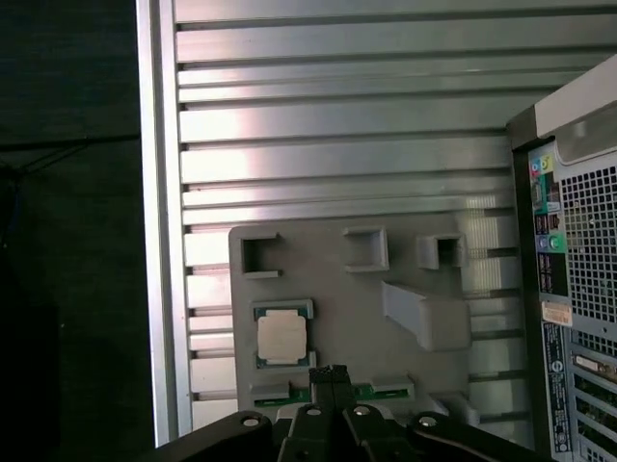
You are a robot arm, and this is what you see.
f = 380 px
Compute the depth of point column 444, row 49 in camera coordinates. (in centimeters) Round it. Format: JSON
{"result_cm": 38}
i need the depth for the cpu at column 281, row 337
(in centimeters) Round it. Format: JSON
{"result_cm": 34}
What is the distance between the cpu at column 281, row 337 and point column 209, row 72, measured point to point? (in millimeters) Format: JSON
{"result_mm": 263}
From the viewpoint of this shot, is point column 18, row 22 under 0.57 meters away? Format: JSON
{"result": false}
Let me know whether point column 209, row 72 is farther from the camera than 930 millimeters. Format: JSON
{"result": false}
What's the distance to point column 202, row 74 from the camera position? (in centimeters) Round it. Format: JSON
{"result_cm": 37}
